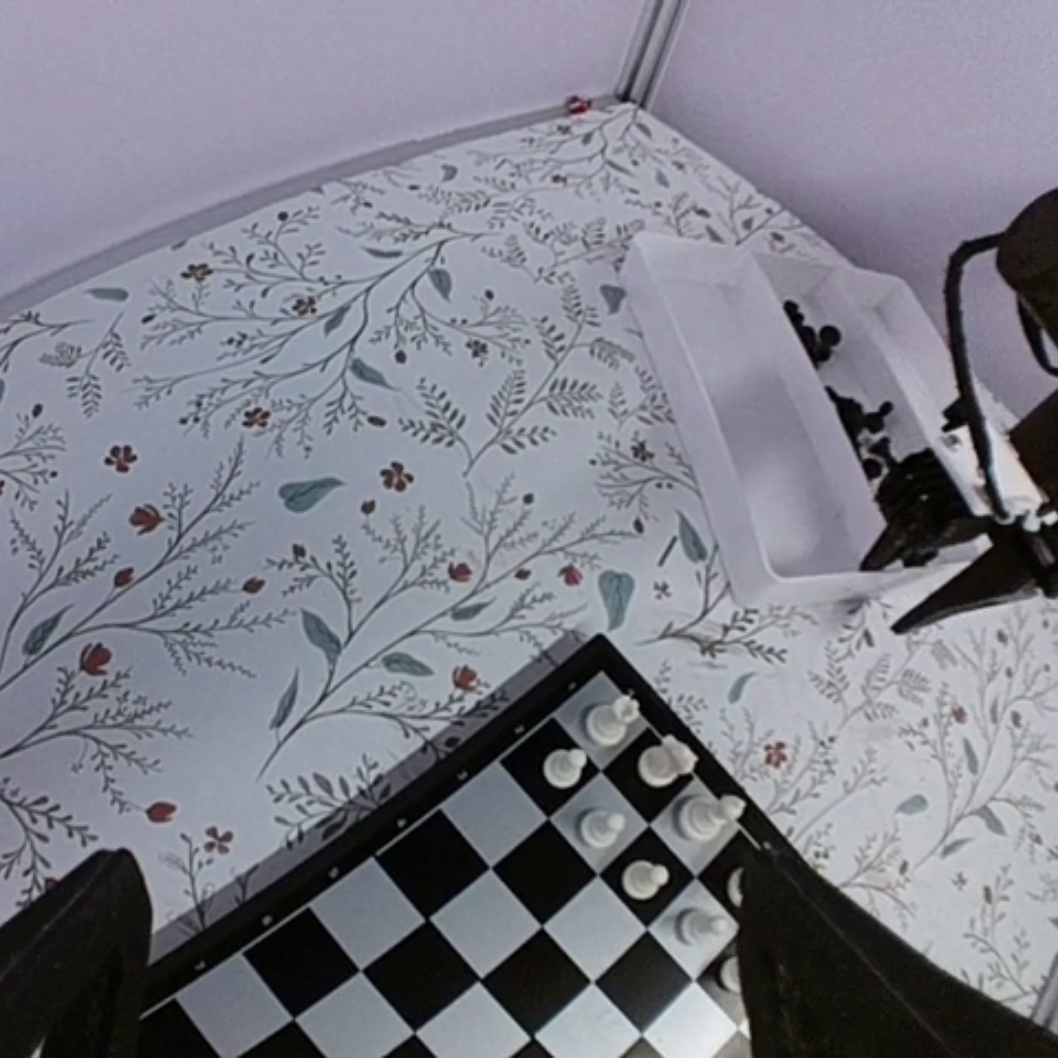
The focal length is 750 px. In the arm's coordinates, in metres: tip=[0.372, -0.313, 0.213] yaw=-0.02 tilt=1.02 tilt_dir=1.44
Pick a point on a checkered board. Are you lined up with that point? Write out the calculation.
Checkered board: pixel (468, 931)
Going straight down, the gripper lands at: (352, 928)
Offset right in the image: about 0.043 m
Offset up in the image: about 0.000 m
Image right, in the arm's axes = (cos(yaw), sin(yaw)) = (cos(-0.02), sin(-0.02)) = (1.000, -0.020)
Image up, in the arm's axes = (-sin(yaw), cos(yaw)) = (0.020, 1.000)
Move = offset right * image right + offset up * image up = 0.043 * (1.000, -0.020) + 0.000 * (0.020, 1.000) = (0.043, -0.001) m
New position = tip + move = (0.372, -0.313) + (0.043, -0.001) = (0.415, -0.314) m
Length of the move = sqrt(0.043^2 + (-0.001)^2) = 0.043 m
Lined up (within 0.02 m)? 0.043 >= 0.02, so no
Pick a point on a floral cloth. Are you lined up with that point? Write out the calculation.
Floral cloth: pixel (197, 541)
Going straight down, the gripper lands at: (352, 928)
Offset right in the image: about -0.080 m
Offset up in the image: about 0.169 m
Image right, in the arm's axes = (cos(yaw), sin(yaw)) = (cos(-0.02), sin(-0.02)) = (1.000, -0.020)
Image up, in the arm's axes = (-sin(yaw), cos(yaw)) = (0.020, 1.000)
Move = offset right * image right + offset up * image up = -0.080 * (1.000, -0.020) + 0.169 * (0.020, 1.000) = (-0.077, 0.171) m
New position = tip + move = (0.372, -0.313) + (-0.077, 0.171) = (0.295, -0.142) m
Length of the move = sqrt((-0.077)^2 + 0.171^2) = 0.188 m
Lined up (within 0.02 m)? 0.188 >= 0.02, so no
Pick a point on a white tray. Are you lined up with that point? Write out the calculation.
White tray: pixel (790, 505)
Going straight down, the gripper lands at: (352, 928)
Offset right in the image: about 0.246 m
Offset up in the image: about 0.222 m
Image right, in the arm's axes = (cos(yaw), sin(yaw)) = (cos(-0.02), sin(-0.02)) = (1.000, -0.020)
Image up, in the arm's axes = (-sin(yaw), cos(yaw)) = (0.020, 1.000)
Move = offset right * image right + offset up * image up = 0.246 * (1.000, -0.020) + 0.222 * (0.020, 1.000) = (0.250, 0.217) m
New position = tip + move = (0.372, -0.313) + (0.250, 0.217) = (0.622, -0.096) m
Length of the move = sqrt(0.250^2 + 0.217^2) = 0.331 m
Lined up (within 0.02 m)? 0.331 >= 0.02, so no
